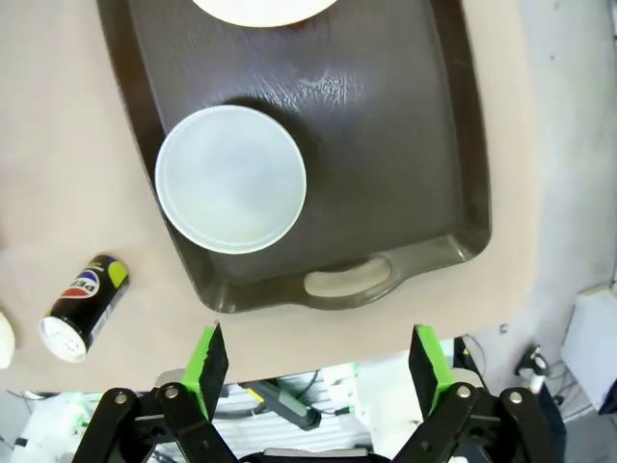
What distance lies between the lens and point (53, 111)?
10.36 inches

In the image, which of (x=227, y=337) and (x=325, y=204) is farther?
(x=227, y=337)

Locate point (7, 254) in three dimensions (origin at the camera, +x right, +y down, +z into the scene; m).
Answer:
(-0.391, 0.020, 0.328)

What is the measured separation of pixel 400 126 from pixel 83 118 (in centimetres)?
29.5

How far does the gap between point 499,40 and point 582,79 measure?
1320 millimetres

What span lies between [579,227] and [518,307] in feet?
4.590

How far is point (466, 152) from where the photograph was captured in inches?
11.41

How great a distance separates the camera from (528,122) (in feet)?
0.927

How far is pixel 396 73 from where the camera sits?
0.866 feet

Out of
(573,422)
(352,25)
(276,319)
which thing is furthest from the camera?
(573,422)

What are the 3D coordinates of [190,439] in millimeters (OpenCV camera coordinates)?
(-30, 51, 75)

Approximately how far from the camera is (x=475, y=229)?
0.312m

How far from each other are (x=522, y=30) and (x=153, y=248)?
42.5 centimetres

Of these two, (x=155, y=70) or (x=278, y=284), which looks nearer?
(x=155, y=70)

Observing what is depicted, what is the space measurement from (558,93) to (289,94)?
1.355 m

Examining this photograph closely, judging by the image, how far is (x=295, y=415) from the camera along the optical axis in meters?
0.595

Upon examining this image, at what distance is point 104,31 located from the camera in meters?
0.215

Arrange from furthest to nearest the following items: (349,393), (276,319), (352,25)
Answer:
(349,393), (276,319), (352,25)

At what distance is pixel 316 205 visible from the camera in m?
0.313

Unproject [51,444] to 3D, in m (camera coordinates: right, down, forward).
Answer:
(-0.587, 0.469, 0.531)

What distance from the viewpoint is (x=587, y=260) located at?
139.8 cm

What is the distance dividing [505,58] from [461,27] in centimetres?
6.2

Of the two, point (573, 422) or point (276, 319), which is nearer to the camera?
point (276, 319)
